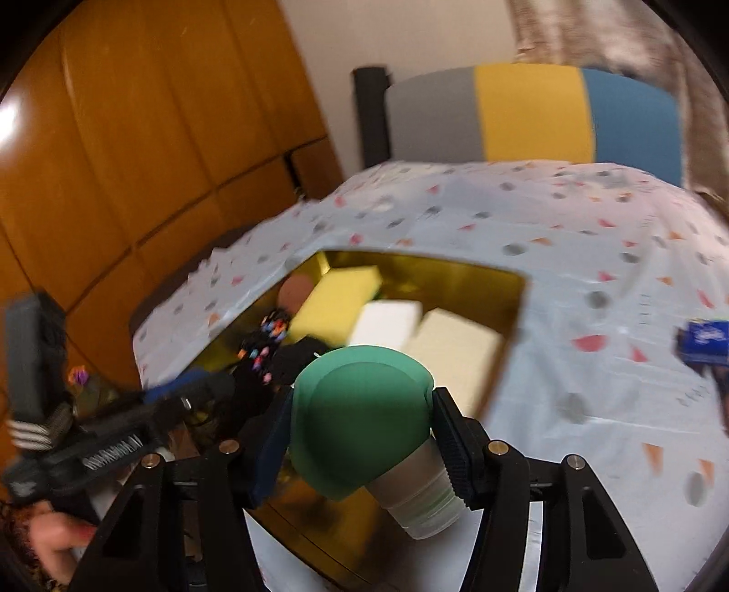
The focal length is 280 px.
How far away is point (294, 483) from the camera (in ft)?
0.611

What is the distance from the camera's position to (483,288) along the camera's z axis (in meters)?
0.260

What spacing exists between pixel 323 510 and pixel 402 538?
0.199 ft

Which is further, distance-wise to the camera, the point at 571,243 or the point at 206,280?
the point at 206,280

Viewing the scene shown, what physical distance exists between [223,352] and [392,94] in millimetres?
1066

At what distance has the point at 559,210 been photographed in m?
0.422

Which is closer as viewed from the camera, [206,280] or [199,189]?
[206,280]

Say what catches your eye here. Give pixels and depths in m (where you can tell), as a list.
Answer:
- blue box (704, 342)
- gold tray (513, 292): 0.238 m

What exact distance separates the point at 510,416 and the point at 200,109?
4.058ft

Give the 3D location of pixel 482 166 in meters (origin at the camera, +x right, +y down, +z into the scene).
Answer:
(0.365, -0.458, 0.705)

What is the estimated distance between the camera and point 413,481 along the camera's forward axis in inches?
3.92

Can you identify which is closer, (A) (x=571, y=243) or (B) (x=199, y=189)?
(A) (x=571, y=243)

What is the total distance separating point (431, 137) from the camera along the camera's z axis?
0.823 m

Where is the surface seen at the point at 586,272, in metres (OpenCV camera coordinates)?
(0.286, -0.058, 0.268)

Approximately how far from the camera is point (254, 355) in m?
0.271

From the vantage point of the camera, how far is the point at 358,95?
93.1 centimetres

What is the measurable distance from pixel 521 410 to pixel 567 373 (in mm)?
60

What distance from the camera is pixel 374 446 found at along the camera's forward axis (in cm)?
10.4
